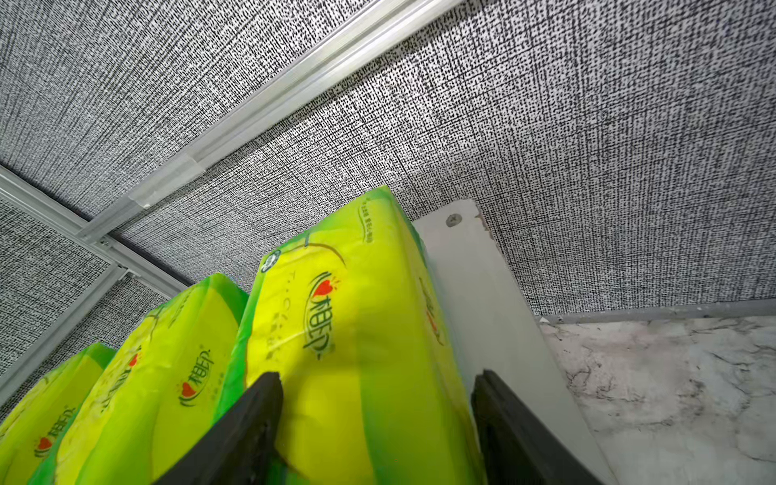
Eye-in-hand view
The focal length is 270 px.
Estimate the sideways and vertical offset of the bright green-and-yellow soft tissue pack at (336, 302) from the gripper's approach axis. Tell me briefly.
Go 0.6 in left and 0.8 in up.
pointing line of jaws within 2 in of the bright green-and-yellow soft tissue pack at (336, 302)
Yep.
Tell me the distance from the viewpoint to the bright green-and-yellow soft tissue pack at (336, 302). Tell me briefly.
The depth is 4.1 in.
